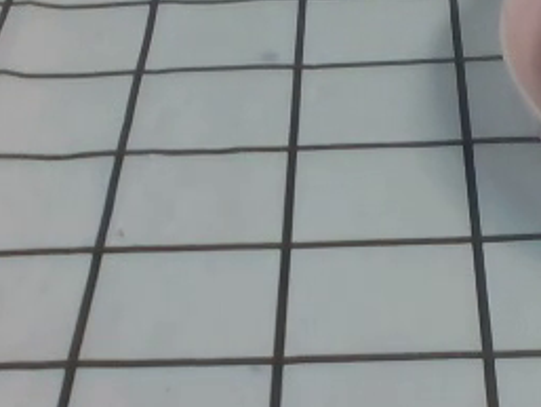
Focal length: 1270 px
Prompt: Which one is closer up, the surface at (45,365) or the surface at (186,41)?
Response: the surface at (45,365)

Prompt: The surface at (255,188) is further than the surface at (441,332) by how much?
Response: 4.9 centimeters

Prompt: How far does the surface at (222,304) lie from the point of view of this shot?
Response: 31.4 centimeters

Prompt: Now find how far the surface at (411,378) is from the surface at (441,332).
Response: 1.7 centimeters

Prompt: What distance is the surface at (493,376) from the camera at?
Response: 28.7 centimeters

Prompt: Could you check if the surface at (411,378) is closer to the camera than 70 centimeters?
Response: yes

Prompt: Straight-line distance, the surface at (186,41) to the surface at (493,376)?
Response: 17.0 centimeters

